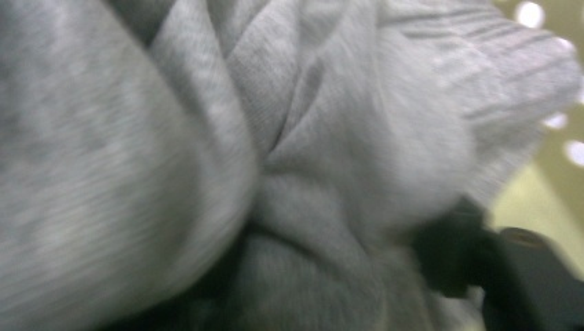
Question: Tell me the distance from the camera to the point at x=276, y=235. Report lengths in inches.
Answer: Roughly 2.9 in.

Question: Roughly how far is the point at x=404, y=192 from the grey cloth @ x=276, y=159 in the actual scene (inches)?
Answer: Roughly 1.3 in.

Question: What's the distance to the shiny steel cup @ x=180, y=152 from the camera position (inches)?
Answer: Not in frame.

Question: Tell me how far into the scene the point at x=322, y=283 sits, measured from the camera. Report lengths in inches.
Answer: Roughly 2.8 in.

